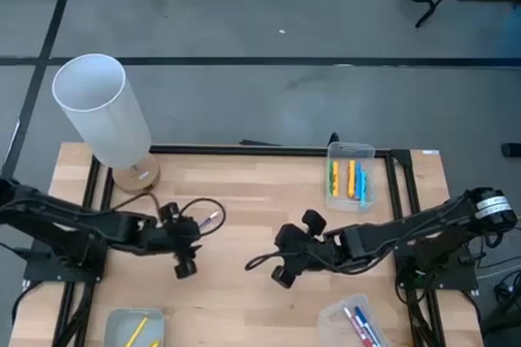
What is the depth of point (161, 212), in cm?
92.7
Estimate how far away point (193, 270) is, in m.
0.884
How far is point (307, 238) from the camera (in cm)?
81.9
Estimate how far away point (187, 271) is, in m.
0.881
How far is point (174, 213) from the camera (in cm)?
90.7
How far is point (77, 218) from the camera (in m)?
0.726
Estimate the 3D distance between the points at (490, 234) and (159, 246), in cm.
62.5
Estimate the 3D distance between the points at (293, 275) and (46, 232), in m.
0.554
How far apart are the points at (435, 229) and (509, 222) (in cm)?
13.9
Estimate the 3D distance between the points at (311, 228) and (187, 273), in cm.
30.5
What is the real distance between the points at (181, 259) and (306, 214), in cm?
31.3
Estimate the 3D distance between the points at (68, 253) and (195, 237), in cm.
31.3
